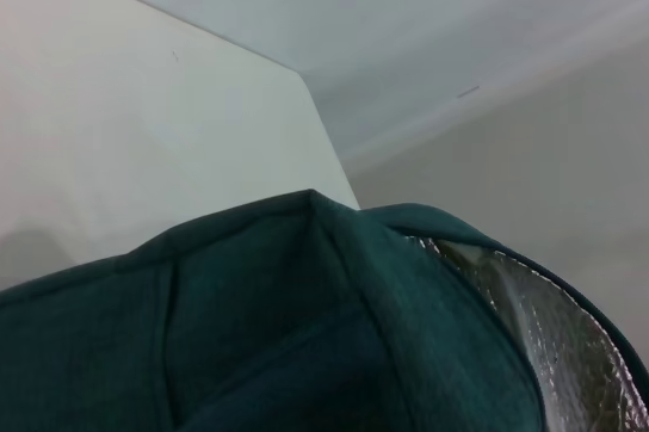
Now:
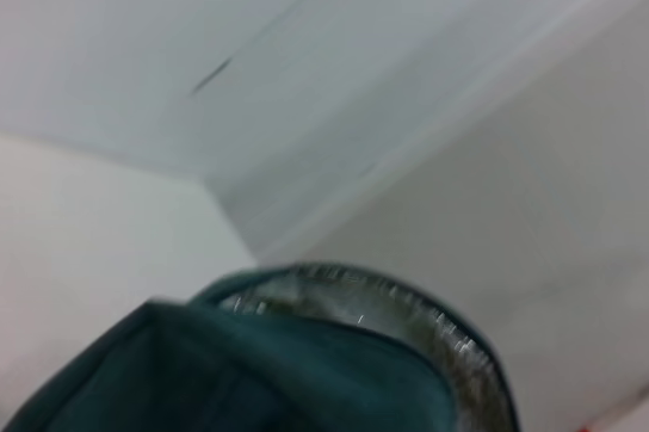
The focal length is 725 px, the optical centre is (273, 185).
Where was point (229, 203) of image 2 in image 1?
[323, 100]
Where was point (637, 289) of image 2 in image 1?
out of view
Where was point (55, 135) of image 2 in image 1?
[169, 3]
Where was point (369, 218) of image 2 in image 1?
[458, 140]
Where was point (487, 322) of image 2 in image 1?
[556, 266]
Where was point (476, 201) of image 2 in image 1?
[576, 142]
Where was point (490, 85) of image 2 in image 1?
[625, 22]
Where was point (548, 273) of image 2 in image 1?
[633, 230]
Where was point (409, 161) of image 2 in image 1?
[515, 88]
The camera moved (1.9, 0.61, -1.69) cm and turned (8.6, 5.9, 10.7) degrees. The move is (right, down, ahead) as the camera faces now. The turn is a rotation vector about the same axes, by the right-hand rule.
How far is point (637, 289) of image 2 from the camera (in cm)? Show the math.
Match in image 1: out of view, so can't triangulate
Estimated depth ≈ 150.8 cm
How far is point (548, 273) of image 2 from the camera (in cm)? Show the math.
Match in image 1: (633, 230)
Lens distortion: small
Corrected for the turn = (633, 230) rotated by (-8.6, -5.9, -10.7) degrees = (560, 277)
Shift in x = 560 - 548 = 12 px
Pixels from centre = 560 - 273 = 287 px
Depth = (focal length · move right - pixels from centre · move ahead) / shift = (725 · 1.9 - 287 · (-1.69)) / 12 = (1377.5 - (-485.03)) / 12 = 1862.53 / 12 = 155.2 cm
